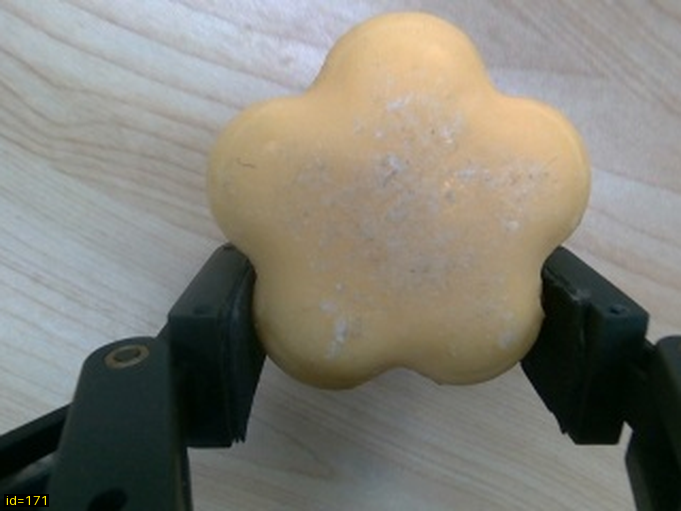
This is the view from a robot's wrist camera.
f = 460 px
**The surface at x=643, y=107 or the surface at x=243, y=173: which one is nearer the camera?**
surface at x=243, y=173

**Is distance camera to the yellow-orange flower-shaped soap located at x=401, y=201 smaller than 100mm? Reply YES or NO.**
YES

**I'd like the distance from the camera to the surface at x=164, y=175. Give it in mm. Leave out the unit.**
121

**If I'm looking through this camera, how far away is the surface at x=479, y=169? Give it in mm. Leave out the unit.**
65

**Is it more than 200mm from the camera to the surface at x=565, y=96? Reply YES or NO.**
NO

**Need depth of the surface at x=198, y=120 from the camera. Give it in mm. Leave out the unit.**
118

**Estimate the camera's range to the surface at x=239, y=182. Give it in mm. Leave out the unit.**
66

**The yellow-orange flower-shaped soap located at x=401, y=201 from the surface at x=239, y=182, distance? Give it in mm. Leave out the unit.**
23

